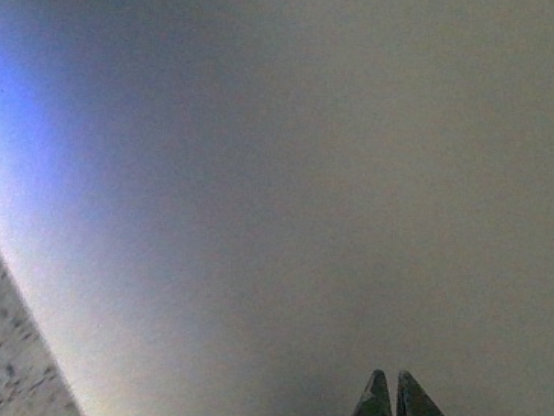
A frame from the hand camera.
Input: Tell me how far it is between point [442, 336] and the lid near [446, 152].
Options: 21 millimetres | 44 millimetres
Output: 44 millimetres
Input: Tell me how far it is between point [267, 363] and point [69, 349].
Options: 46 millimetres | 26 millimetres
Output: 46 millimetres
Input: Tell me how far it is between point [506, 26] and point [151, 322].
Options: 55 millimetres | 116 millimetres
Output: 116 millimetres
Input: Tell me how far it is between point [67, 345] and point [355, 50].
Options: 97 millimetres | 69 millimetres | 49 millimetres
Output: 97 millimetres
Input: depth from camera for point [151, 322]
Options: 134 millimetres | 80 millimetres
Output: 134 millimetres
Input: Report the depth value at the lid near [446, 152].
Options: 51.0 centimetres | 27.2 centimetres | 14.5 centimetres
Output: 14.5 centimetres
